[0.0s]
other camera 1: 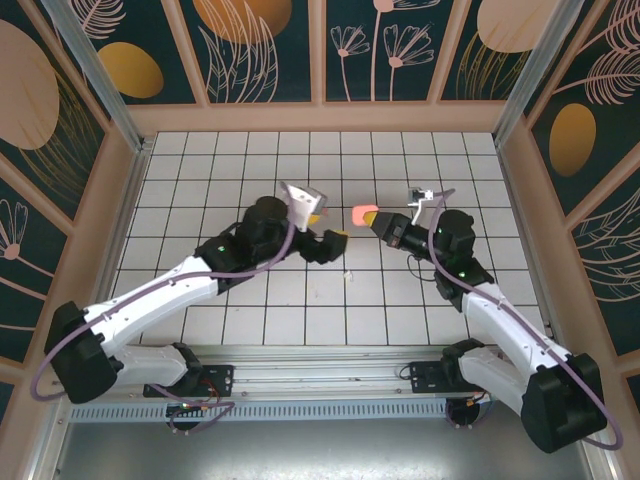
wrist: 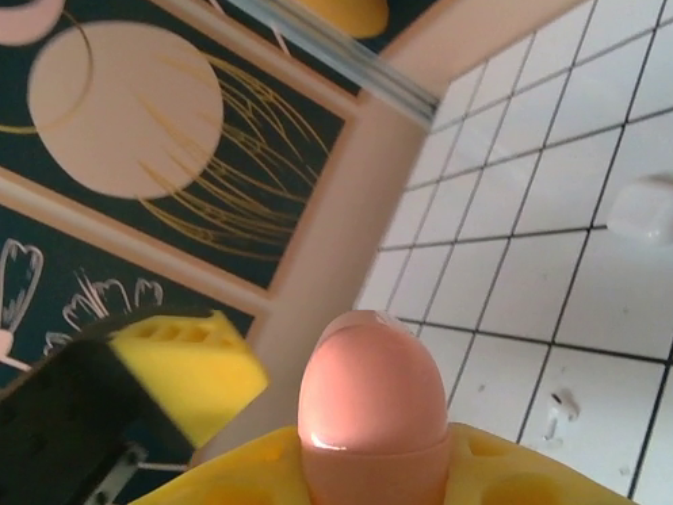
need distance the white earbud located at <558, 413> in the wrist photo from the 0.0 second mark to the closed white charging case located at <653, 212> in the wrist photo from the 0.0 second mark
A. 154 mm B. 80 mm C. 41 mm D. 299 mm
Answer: A
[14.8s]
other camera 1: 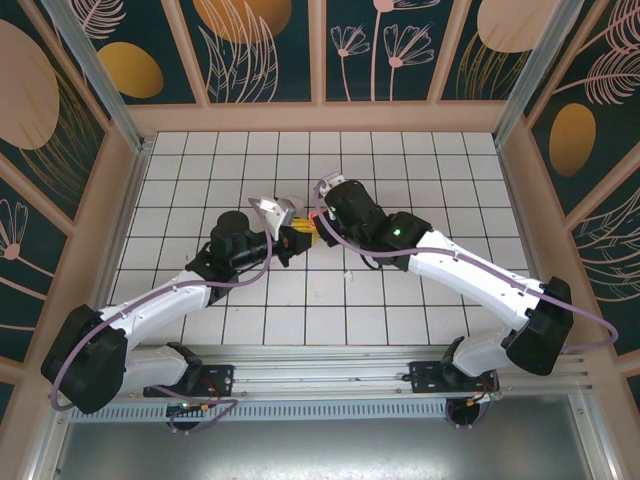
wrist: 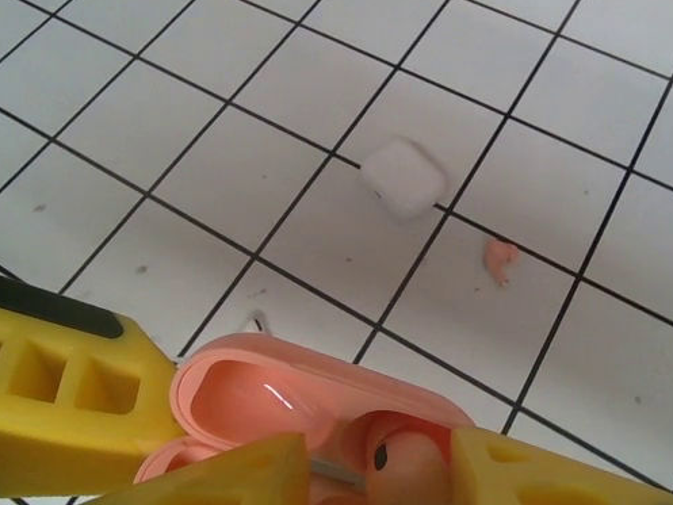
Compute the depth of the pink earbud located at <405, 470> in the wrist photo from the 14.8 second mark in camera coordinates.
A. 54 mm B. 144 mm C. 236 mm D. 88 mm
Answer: D
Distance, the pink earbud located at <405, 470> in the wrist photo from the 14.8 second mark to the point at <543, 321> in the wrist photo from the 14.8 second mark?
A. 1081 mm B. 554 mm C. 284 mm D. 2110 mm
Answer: C
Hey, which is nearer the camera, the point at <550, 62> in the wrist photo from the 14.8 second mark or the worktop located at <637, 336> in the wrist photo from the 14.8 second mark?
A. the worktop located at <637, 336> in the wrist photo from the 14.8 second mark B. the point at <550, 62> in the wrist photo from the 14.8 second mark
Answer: A
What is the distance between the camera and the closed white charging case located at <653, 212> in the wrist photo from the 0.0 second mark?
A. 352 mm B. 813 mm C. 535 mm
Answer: A
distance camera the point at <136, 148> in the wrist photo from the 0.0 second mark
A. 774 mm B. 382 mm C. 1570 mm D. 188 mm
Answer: A
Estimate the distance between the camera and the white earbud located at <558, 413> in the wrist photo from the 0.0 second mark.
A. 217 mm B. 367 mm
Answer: B
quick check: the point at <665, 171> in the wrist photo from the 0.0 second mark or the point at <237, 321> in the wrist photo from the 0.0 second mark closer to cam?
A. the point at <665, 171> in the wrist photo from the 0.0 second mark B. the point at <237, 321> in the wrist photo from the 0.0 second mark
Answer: A
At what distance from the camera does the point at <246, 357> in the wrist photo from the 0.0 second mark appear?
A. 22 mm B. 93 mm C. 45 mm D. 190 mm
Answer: D
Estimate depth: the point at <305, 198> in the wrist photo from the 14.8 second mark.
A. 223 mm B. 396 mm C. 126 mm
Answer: B
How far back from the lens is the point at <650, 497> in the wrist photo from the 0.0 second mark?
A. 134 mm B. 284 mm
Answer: B
